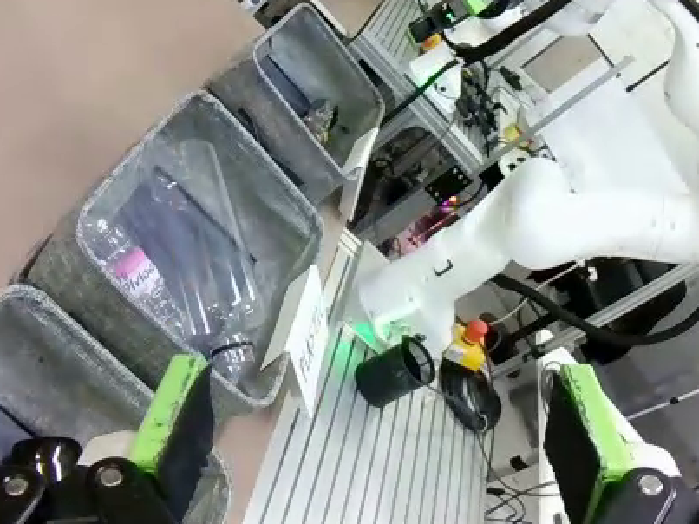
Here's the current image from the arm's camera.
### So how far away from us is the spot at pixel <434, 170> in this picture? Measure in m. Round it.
2.59 metres

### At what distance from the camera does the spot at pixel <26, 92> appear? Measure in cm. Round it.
58 centimetres

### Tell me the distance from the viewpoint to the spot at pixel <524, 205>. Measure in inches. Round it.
35 inches

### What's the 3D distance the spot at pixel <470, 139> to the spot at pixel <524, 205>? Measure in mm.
1425 millimetres

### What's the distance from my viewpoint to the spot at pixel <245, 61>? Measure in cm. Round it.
74 centimetres

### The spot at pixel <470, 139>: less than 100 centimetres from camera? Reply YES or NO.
NO

